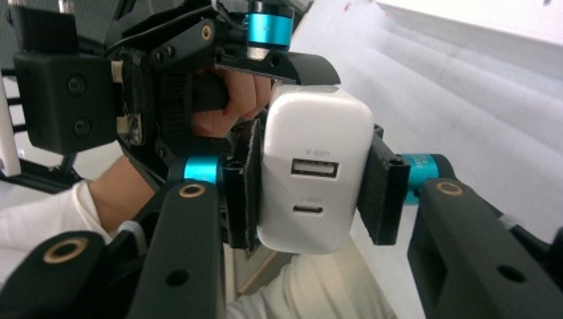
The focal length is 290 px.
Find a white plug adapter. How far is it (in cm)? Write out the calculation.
Position in the image: (319, 125)
Edges: (264, 163), (361, 175)
Size in the image = sqrt((361 - 264)**2 + (175 - 163)**2) = 98 px
Actual size ~ 2.8 cm
Distance from the camera = focal length * actual size / size in the image = 290 * 2.8 / 98 = 8.3 cm
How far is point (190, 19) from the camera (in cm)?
11.8
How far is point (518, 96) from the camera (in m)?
0.133
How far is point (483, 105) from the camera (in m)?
0.146
